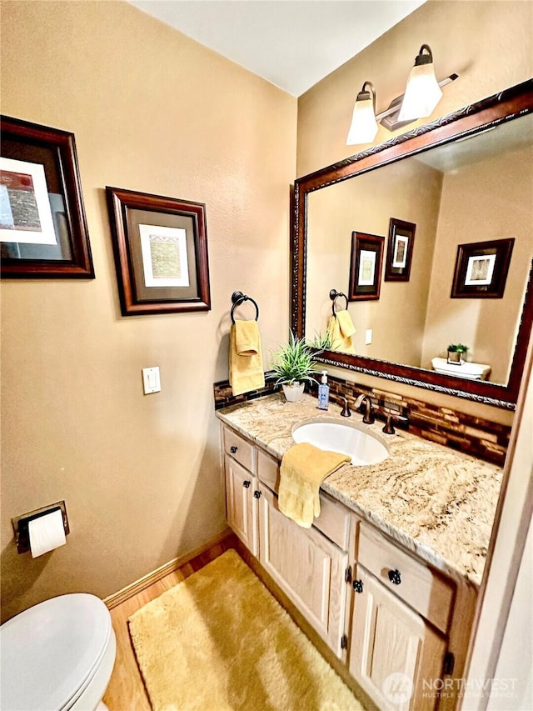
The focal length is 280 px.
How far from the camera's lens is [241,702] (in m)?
1.07

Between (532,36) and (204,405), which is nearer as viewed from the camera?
(532,36)

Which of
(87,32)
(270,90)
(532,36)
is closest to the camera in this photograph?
(532,36)

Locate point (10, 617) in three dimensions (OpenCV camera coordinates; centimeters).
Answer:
(-102, 104, 113)

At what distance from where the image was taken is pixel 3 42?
0.88 metres

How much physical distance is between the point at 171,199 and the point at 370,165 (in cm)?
91

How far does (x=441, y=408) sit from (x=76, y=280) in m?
1.54

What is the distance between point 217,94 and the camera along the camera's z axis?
132 cm

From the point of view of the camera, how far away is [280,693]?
3.59 ft

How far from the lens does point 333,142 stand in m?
1.45

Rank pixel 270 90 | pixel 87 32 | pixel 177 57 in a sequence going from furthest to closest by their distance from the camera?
pixel 270 90 > pixel 177 57 > pixel 87 32

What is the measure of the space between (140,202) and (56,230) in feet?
1.09

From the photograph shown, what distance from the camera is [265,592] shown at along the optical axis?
1.48 meters

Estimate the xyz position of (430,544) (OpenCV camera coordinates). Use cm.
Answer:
(41, 48, 72)

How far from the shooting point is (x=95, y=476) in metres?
1.25

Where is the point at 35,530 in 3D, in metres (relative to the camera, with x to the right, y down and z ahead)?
(-0.89, 0.67, 1.09)

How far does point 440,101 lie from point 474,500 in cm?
140

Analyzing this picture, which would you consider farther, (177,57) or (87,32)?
(177,57)

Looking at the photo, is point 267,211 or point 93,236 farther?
point 267,211

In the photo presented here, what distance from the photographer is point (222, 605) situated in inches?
55.4

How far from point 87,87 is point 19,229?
0.58 m

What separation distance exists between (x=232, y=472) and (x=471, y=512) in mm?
1064

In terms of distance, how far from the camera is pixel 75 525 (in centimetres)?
123
